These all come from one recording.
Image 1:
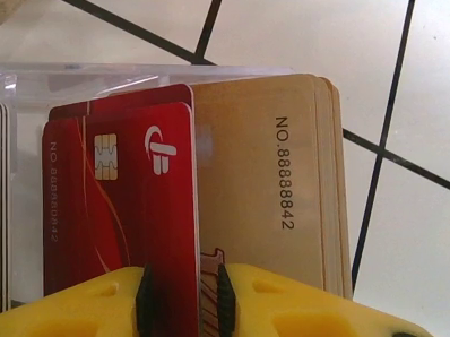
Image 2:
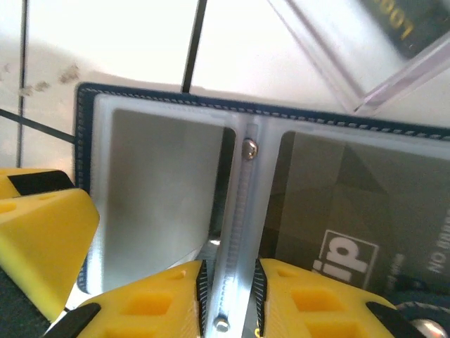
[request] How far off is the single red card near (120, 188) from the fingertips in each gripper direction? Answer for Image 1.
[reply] left by 0.014 meters, up by 0.017 meters, forward by 0.013 meters
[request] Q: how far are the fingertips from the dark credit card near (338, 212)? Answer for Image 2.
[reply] 0.041 meters
